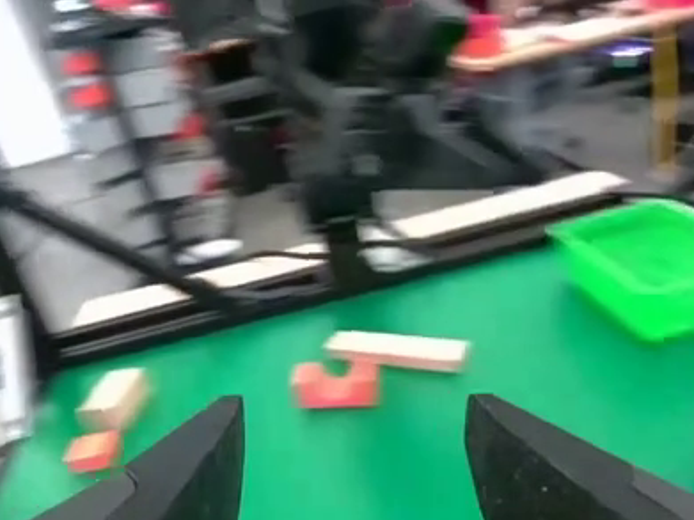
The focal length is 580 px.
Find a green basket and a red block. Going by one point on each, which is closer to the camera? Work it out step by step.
Green basket: at (668, 265), depth ≈ 53.4 cm
Red block: at (323, 393), depth ≈ 47.8 cm
Depths: 47.8 < 53.4
Closer: red block
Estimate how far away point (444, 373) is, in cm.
48.7
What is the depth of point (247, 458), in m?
0.455
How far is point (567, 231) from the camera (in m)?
0.544
